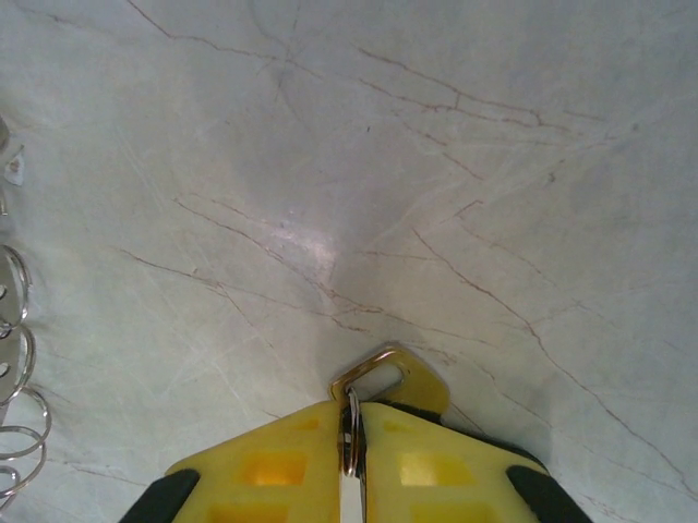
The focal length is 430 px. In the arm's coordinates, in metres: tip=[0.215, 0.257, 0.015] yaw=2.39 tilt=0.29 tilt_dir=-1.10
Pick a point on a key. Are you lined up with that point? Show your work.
Key: pixel (384, 374)
Where the gripper would land: (357, 406)
Error right in the picture: about 0.006 m
Error up in the picture: about 0.010 m
Picture right, in the arm's axes = (cos(yaw), sin(yaw)) = (cos(2.39), sin(2.39)) = (-0.731, 0.683)
Picture up, in the arm's axes = (-sin(yaw), cos(yaw)) = (-0.683, -0.731)
Move = error right * picture right + error up * picture up = 0.006 * (-0.731, 0.683) + 0.010 * (-0.683, -0.731) = (-0.011, -0.003) m
New position = tip + move = (0.215, 0.257) + (-0.011, -0.003) = (0.204, 0.254) m
Length of the move = sqrt((-0.011)^2 + (-0.003)^2) = 0.011 m
Lined up (within 0.02 m)? 0.011 < 0.02, so yes
